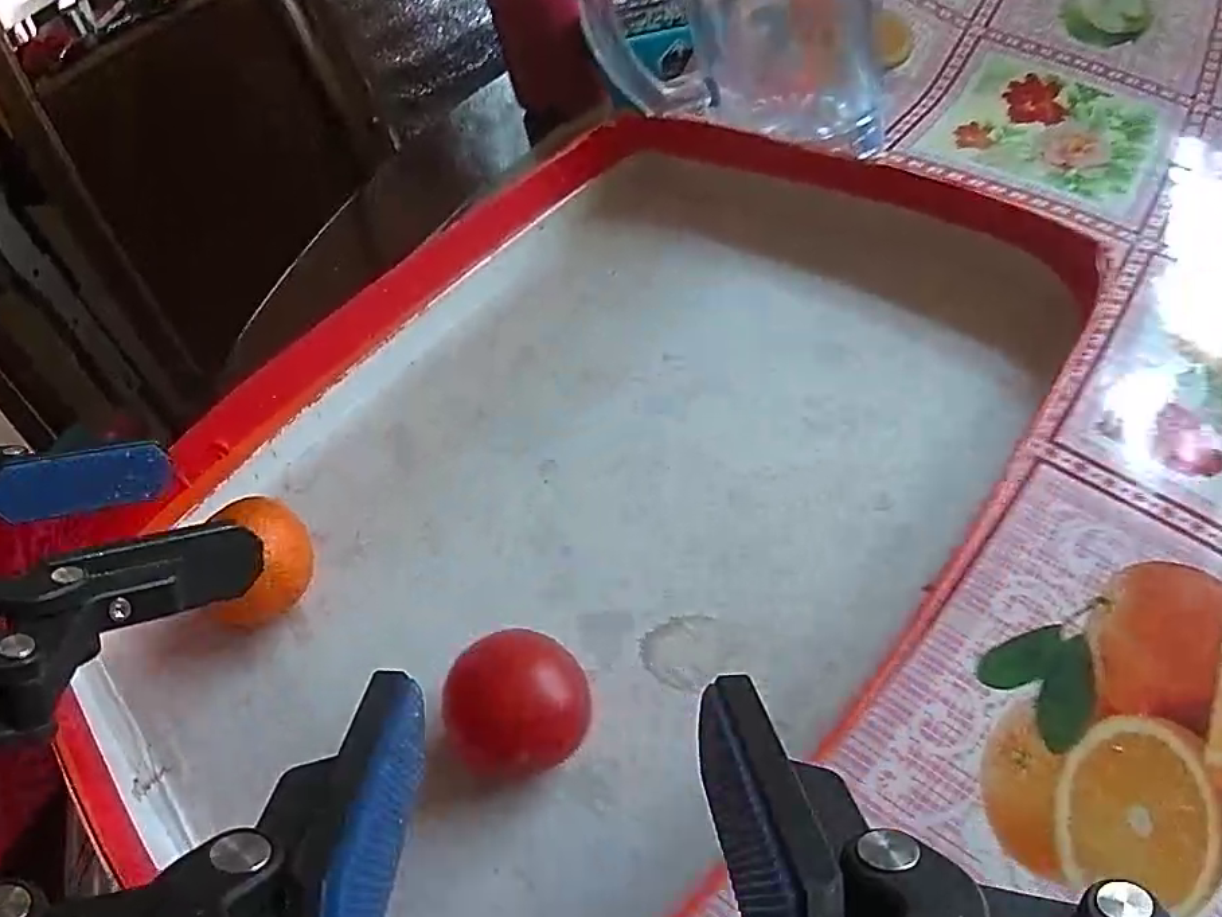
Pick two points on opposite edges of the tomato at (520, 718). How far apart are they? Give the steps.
Actual size ≈ 3.2 cm
Edges: (492, 632), (539, 774)
Size in the image = √((539 - 492)² + (774 - 632)²) = 150 px
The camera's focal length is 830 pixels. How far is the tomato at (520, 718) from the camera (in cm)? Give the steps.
Depth = focal length · actual size / size in the image = 830 · 3.2 / 150 = 17.7 cm
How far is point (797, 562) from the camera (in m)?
0.197
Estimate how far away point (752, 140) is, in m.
0.286
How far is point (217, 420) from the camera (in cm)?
25.5
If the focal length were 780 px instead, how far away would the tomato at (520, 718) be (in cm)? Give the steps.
Depth = focal length · actual size / size in the image = 780 · 3.2 / 150 = 16.6 cm
